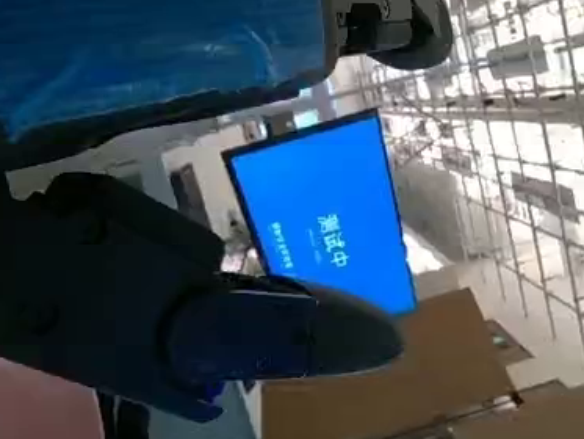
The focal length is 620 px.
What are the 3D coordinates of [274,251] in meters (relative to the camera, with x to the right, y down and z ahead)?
(-0.036, 0.071, 1.388)

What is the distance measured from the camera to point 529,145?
4.210 m

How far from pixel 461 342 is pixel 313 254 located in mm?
2405

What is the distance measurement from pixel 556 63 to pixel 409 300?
9.176 feet

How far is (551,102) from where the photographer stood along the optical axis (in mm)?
3779

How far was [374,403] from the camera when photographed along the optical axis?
3.338 metres

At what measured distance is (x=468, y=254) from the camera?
209.12 inches

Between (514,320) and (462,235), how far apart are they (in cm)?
96.1

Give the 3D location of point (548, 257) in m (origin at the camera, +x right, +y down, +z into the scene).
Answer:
(1.894, 0.284, 4.403)

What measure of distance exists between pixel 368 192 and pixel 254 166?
264 mm

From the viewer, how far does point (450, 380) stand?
338.7cm

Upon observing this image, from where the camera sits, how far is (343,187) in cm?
137.3

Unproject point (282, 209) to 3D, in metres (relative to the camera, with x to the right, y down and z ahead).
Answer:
(-0.019, -0.023, 1.367)

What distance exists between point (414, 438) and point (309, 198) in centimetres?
231.2

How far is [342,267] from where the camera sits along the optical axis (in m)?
1.421

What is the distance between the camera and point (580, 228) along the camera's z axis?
12.913 feet

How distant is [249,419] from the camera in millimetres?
1161
